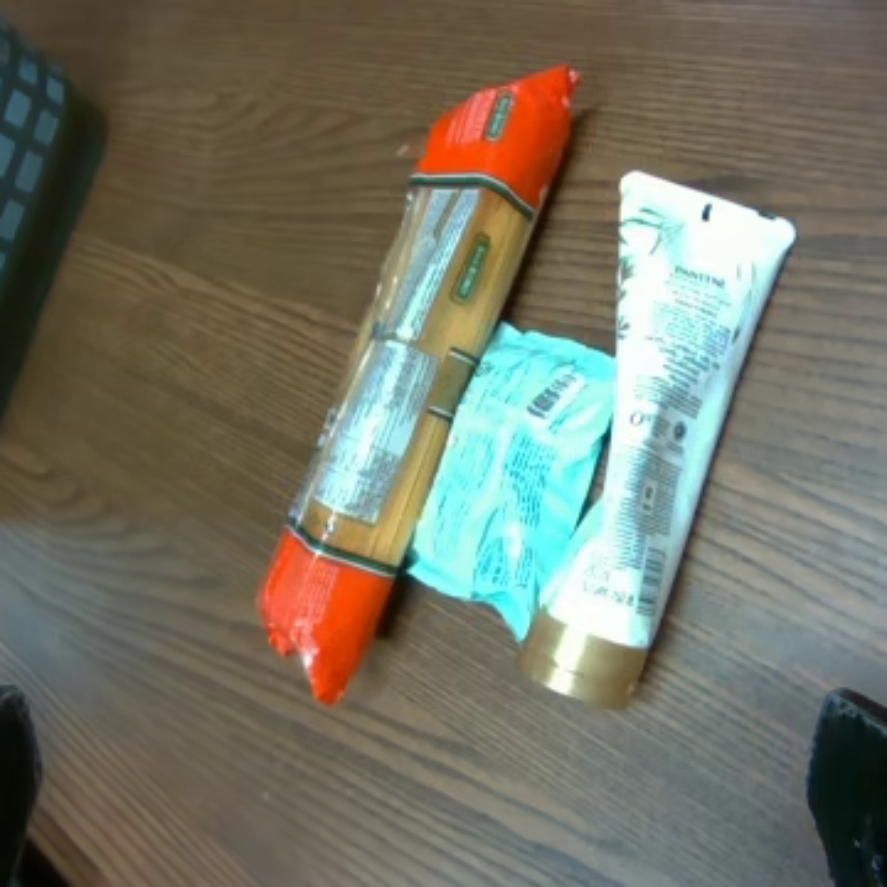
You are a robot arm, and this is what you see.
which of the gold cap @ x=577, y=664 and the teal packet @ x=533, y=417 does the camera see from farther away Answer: That would be the teal packet.
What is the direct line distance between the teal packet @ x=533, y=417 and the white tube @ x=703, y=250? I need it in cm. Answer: That's roughly 10 cm.
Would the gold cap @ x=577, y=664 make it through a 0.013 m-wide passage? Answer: No
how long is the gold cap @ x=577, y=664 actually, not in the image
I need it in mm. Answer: I'd guess 44 mm.
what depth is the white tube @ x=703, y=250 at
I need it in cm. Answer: 31 cm.
